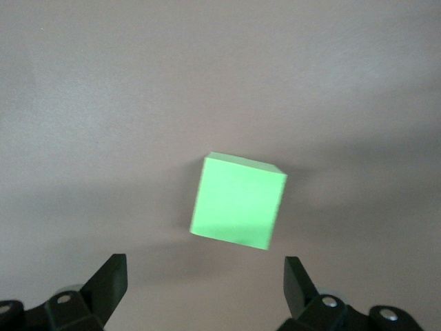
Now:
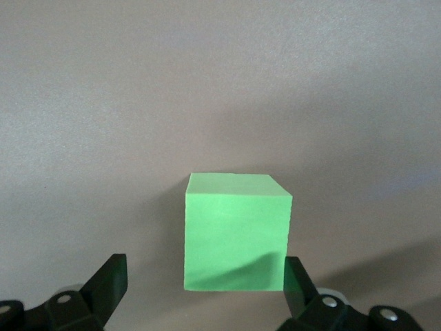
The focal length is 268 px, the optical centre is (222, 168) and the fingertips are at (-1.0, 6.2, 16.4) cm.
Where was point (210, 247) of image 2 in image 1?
[218, 202]
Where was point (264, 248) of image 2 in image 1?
[258, 211]
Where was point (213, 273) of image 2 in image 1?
[216, 224]
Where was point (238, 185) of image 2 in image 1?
[247, 163]
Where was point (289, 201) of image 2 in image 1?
[283, 178]
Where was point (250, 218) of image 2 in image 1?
[251, 185]
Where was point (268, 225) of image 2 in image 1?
[264, 194]
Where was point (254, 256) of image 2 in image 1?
[250, 217]
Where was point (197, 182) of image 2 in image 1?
[215, 155]
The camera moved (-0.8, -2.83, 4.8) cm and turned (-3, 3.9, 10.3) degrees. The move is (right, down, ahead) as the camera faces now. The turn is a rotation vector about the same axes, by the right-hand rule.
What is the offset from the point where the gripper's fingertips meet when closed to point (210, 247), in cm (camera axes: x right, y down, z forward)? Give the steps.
In image 1: (218, 202)
Lens distortion: small
With the camera's turn undone = (218, 202) rotated by (3, -3.9, -10.3) degrees = (205, 190)
Parallax in y = 190 - 247 = -57 px
Pixels from centre = 190 - 168 = 22 px
Depth = (focal length · move down - pixels from centre · move ahead) / parallax = (268 · (-2.83) - 22 · 4.8) / (-57) = (-758.44 - 105.6) / (-57) = -864.04 / (-57) = 15.2 cm
Right of the camera = (x - centre x) · depth / focal length = (210 - 222) · 15.2 / 268 = -0.7 cm
Down from the camera = (y - centre y) · depth / focal length = (247 - 168) · 15.2 / 268 = 4.5 cm
Offset = (right, down, depth) - fingertips = (-0.7, 4.5, 15.2) - (-1.0, 6.2, 16.4) = (0.3, -1.7, -1.2) cm
Between the fingers? no
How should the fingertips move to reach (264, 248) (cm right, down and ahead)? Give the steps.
In image 1: (258, 211)
Lens distortion: small
With the camera's turn undone = (258, 211) rotated by (3, -3.9, -10.3) degrees = (245, 191)
Parallax in y = 191 - 248 = -57 px
Pixels from centre = 191 - 168 = 23 px
Depth = (focal length · move down - pixels from centre · move ahead) / parallax = (268 · (-2.83) - 23 · 4.8) / (-57) = (-758.44 - 110.4) / (-57) = -868.84 / (-57) = 15.2 cm
Right of the camera = (x - centre x) · depth / focal length = (264 - 222) · 15.2 / 268 = 2.4 cm
Down from the camera = (y - centre y) · depth / focal length = (248 - 168) · 15.2 / 268 = 4.5 cm
Offset = (right, down, depth) - fingertips = (2.4, 4.5, 15.2) - (-1.0, 6.2, 16.4) = (3.4, -1.7, -1.2) cm
Between the fingers? maybe
